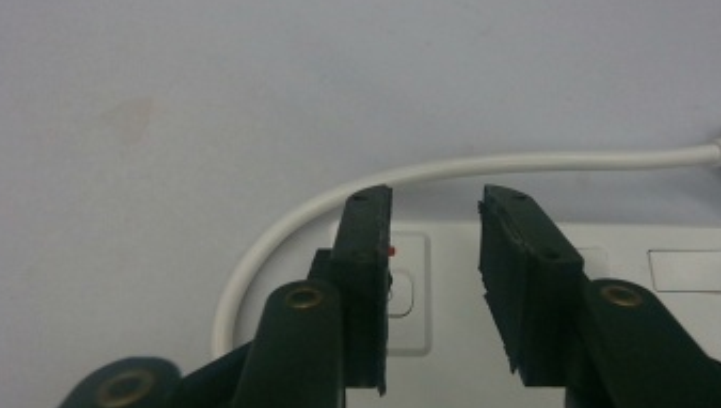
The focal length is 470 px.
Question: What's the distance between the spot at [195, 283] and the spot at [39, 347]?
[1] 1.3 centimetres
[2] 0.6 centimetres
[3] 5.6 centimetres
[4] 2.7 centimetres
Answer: [3] 5.6 centimetres

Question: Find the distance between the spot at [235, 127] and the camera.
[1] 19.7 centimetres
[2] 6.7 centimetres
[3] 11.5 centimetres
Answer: [1] 19.7 centimetres

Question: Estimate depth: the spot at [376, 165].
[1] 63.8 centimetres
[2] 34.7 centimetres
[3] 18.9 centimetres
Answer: [3] 18.9 centimetres

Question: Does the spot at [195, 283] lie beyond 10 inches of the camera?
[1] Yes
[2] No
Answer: [2] No

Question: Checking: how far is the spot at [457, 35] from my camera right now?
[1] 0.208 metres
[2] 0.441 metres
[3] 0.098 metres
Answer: [1] 0.208 metres

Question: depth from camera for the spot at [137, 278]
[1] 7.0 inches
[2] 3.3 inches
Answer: [1] 7.0 inches

